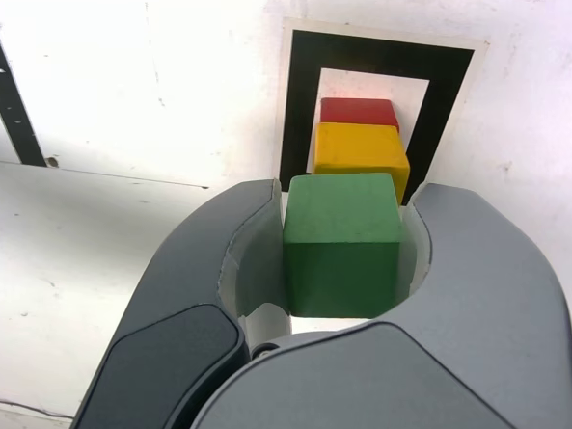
the surface at <174, 54> distance to camera - 0.214 metres
the surface at <331, 265> compared to the surface at <90, 131>, nearer - the surface at <331, 265>
measured depth of the surface at <71, 218> - 0.300 metres
lens-to-surface at <147, 13> distance - 0.202 metres
measured distance the surface at <90, 131> to the surface at <147, 13> - 0.091 metres
distance from the surface at <331, 265> to the surface at <296, 151> - 0.139 metres
straight-line distance the surface at <187, 17> to the surface at <71, 218> - 0.190 metres
